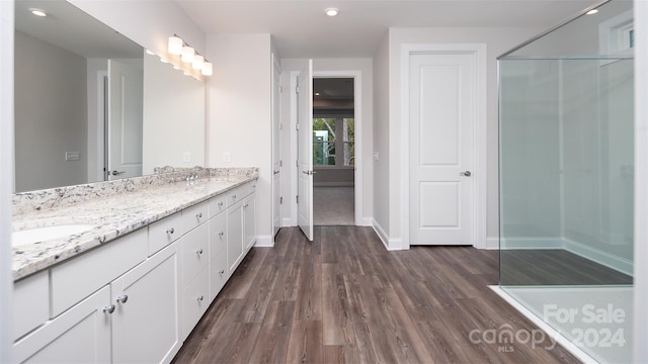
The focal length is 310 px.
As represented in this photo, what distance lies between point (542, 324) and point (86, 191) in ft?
9.24

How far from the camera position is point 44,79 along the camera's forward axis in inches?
58.2

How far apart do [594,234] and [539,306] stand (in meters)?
0.75

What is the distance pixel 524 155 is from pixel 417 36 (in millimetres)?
1756

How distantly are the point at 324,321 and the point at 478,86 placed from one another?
9.92 ft

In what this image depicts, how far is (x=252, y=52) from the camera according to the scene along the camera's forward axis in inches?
139

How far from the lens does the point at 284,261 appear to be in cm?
309

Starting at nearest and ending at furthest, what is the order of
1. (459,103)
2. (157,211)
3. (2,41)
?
(2,41) < (157,211) < (459,103)

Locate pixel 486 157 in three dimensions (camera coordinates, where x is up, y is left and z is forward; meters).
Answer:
(0.28, -1.84, 3.49)

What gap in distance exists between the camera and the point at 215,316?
1.98 meters

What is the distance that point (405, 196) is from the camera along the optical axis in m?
3.48

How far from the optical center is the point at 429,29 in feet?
11.3

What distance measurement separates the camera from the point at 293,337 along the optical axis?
1.77 meters

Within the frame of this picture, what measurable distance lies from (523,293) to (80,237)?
8.72 feet

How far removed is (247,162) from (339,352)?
7.98 feet

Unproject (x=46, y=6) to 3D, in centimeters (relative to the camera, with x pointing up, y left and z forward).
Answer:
(86, 136, 151)

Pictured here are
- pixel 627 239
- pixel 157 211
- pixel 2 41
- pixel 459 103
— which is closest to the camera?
pixel 2 41

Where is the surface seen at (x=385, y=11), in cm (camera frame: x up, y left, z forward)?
(168, -60, 302)

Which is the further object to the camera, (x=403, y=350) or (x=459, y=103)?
(x=459, y=103)

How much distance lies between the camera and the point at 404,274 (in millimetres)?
2736

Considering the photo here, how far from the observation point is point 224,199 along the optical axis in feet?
7.75

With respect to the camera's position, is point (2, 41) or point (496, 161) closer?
point (2, 41)
